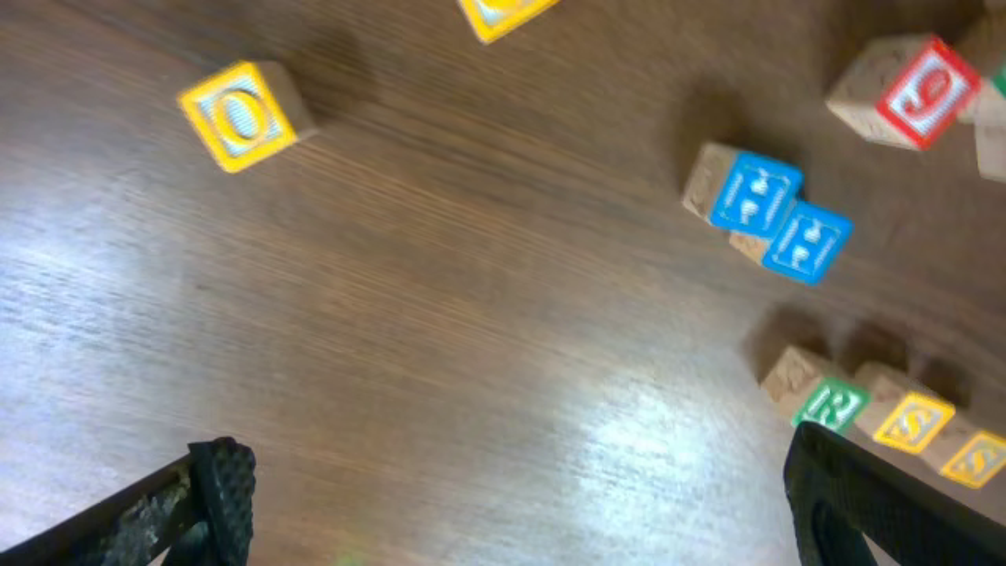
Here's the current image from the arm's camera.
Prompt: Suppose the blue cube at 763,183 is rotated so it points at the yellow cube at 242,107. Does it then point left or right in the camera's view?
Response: Left.

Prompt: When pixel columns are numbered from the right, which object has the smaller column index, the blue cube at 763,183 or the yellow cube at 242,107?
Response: The blue cube.

